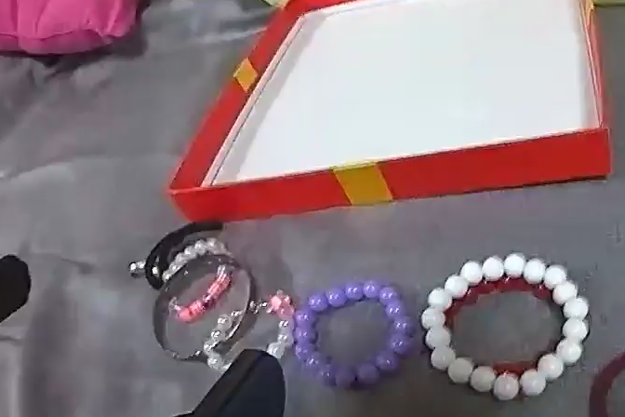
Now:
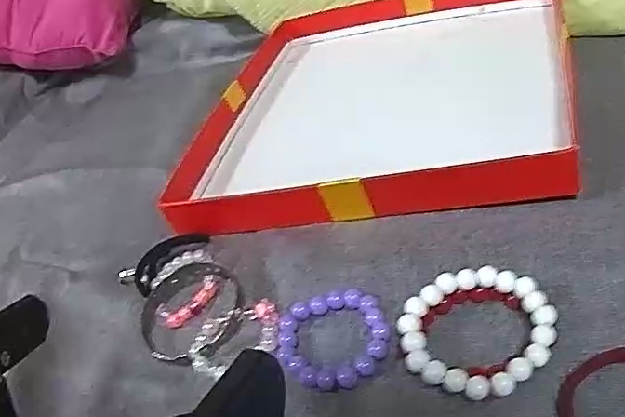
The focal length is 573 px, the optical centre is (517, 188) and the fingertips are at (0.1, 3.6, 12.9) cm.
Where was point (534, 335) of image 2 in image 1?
[566, 329]
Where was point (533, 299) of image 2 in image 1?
[564, 289]
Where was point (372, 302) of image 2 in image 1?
[393, 294]
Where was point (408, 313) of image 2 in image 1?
[432, 305]
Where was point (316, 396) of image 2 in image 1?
[335, 394]
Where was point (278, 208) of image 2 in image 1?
[292, 194]
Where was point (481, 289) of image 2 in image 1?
[508, 279]
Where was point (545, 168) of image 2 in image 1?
[572, 147]
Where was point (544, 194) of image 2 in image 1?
[572, 175]
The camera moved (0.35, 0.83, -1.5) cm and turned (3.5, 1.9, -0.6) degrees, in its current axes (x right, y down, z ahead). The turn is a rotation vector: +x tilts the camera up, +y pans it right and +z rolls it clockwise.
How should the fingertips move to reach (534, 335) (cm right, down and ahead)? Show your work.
In image 1: (566, 329)
Lens distortion: small
With the camera's turn undone = (566, 329) rotated by (-3.5, -1.9, 0.6) degrees = (546, 367)
Shift in y = 367 - 335 = 32 px
Pixels from centre = 367 - 188 = 179 px
Depth = (focal length * move down - pixels from centre * move ahead) / shift = (573 * 0.83 - 179 * (-1.5)) / 32 = (475.59 - (-268.5)) / 32 = 744.09 / 32 = 23.3 cm
Right of the camera = (x - centre x) * depth / focal length = (534 - 517) * 23.3 / 573 = 0.7 cm
Down from the camera = (y - centre y) * depth / focal length = (335 - 188) * 23.3 / 573 = 6.0 cm
Offset = (right, down, depth) - fingertips = (0.7, 6.0, 23.3) - (0.1, 3.6, 12.9) = (0.6, 2.4, 10.4) cm
If I closed now, would that point be between the fingertips? no
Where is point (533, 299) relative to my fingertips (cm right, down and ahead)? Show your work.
In image 1: (564, 289)
Lens distortion: small
With the camera's turn undone = (564, 289) rotated by (-3.5, -1.9, 0.6) degrees = (544, 326)
Shift in y = 326 - 299 = 27 px
Pixels from centre = 326 - 188 = 138 px
Depth = (focal length * move down - pixels from centre * move ahead) / shift = (573 * 0.83 - 138 * (-1.5)) / 27 = (475.59 - (-207)) / 27 = 682.59 / 27 = 25.3 cm
Right of the camera = (x - centre x) * depth / focal length = (533 - 517) * 25.3 / 573 = 0.7 cm
Down from the camera = (y - centre y) * depth / focal length = (299 - 188) * 25.3 / 573 = 4.9 cm
Offset = (right, down, depth) - fingertips = (0.7, 4.9, 25.3) - (0.1, 3.6, 12.9) = (0.6, 1.3, 12.4) cm
If I closed now, would that point be between the fingertips? no
